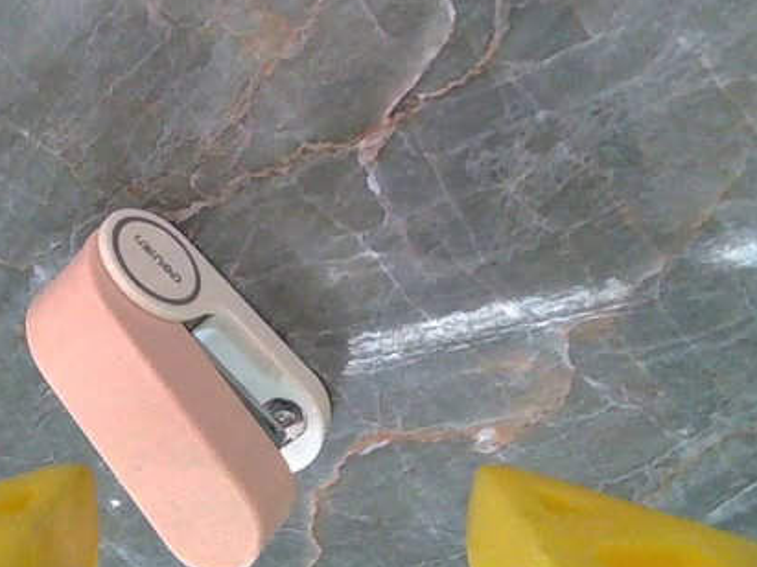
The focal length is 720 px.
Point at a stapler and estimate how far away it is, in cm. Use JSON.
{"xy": [174, 391], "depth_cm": 12.4}
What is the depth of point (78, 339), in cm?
12.9
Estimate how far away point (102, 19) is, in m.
0.141
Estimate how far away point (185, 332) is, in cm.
13.6
